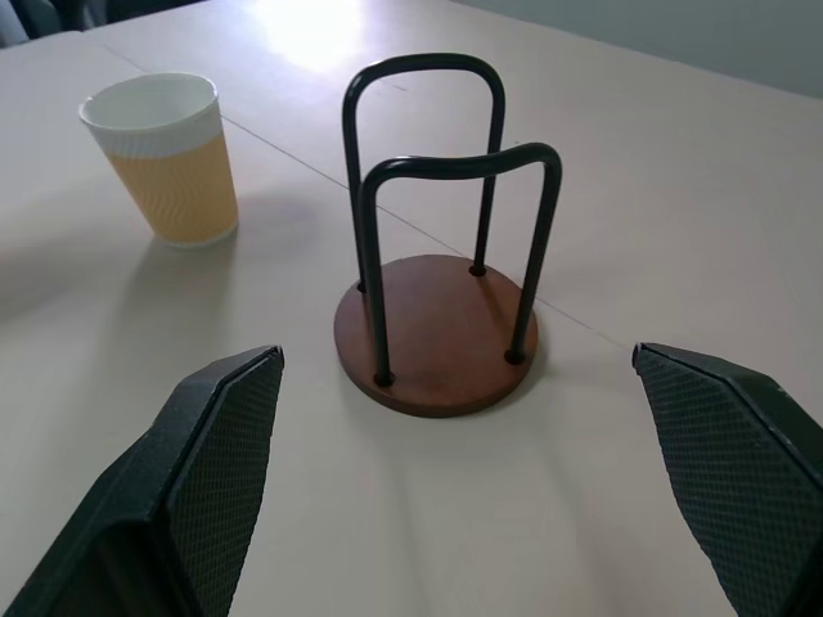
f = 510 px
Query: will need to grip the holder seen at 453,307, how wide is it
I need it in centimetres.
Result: roughly 7.2 centimetres
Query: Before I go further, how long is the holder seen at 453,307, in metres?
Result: roughly 0.158 metres
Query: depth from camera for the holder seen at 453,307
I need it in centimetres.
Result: roughly 27.5 centimetres
